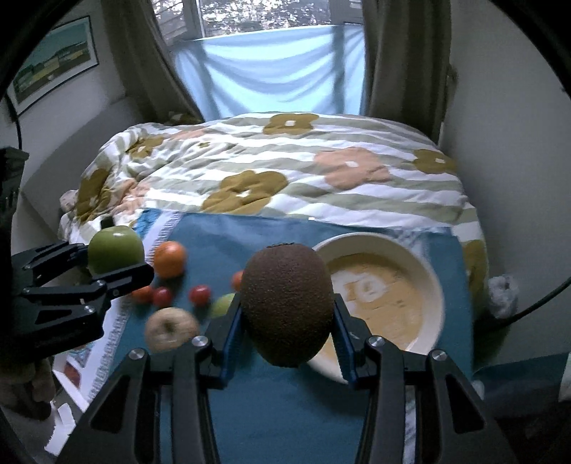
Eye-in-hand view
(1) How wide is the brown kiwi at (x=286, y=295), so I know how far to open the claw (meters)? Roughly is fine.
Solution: 0.04 m
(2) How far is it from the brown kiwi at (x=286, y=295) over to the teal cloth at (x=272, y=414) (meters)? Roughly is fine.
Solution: 0.20 m
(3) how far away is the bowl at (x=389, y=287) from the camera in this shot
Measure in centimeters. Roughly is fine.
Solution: 27 cm
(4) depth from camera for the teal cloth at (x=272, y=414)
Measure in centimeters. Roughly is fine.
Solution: 19 cm
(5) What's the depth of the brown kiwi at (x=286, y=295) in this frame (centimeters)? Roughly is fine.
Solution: 9 cm
